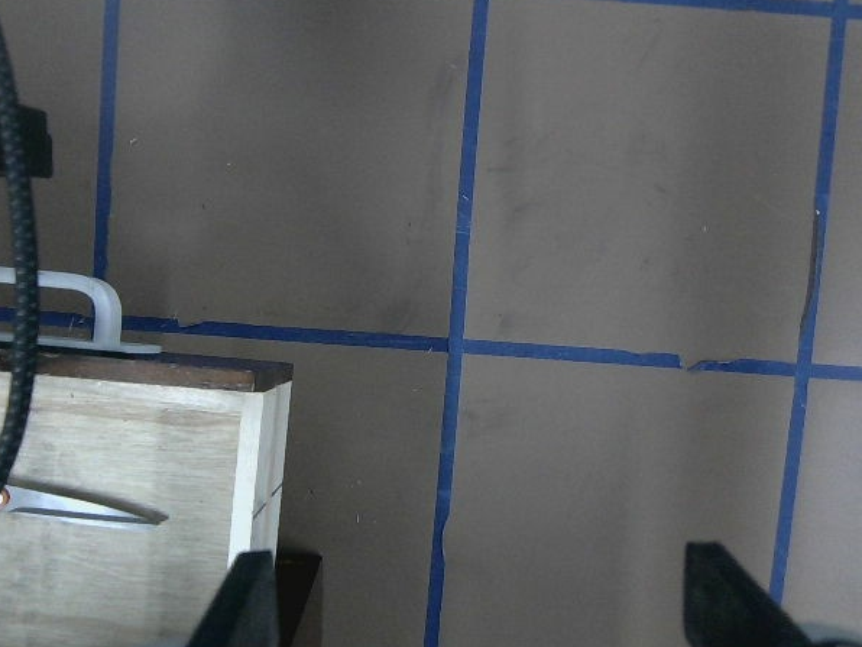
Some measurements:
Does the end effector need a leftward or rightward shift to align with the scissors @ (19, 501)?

Left, as far as I can tell.

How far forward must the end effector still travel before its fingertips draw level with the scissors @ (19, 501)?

17.8 centimeters forward.

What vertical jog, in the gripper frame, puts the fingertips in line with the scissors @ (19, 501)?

It's 5.4 centimeters down in the gripper's frame.

